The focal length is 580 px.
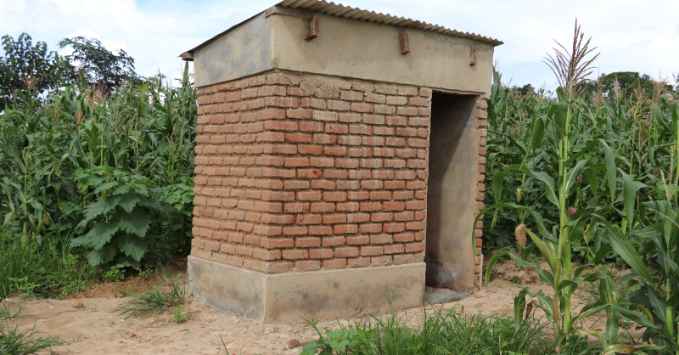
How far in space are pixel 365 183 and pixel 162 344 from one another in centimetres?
244

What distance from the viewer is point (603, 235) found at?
14.5 ft

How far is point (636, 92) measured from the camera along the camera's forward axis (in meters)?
8.70

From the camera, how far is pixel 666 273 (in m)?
3.98

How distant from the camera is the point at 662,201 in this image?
407cm

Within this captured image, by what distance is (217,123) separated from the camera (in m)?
6.32

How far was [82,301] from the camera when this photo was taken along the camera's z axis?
6.56 m

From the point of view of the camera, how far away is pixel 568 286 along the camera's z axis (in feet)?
13.7

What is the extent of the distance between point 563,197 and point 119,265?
5.35 m

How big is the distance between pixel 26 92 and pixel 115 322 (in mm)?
3986

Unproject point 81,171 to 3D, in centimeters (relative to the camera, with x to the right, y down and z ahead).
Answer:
(-318, -7, 711)

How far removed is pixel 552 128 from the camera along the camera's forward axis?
441 centimetres

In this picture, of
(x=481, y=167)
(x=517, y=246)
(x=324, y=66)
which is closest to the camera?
(x=324, y=66)

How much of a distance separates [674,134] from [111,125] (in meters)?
6.87

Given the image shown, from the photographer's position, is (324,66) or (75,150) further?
(75,150)

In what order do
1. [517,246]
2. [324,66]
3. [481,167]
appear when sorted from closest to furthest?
1. [324,66]
2. [481,167]
3. [517,246]

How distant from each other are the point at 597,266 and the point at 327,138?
4.25 m

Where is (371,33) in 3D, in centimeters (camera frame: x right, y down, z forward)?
(32, -147, 588)

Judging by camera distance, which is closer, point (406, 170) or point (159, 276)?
point (406, 170)

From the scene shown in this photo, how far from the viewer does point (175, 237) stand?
7.88m

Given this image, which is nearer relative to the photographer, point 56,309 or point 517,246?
point 56,309

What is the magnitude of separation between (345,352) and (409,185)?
2.44 meters

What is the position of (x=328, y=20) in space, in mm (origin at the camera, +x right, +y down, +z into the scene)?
(-111, -1523, 5602)
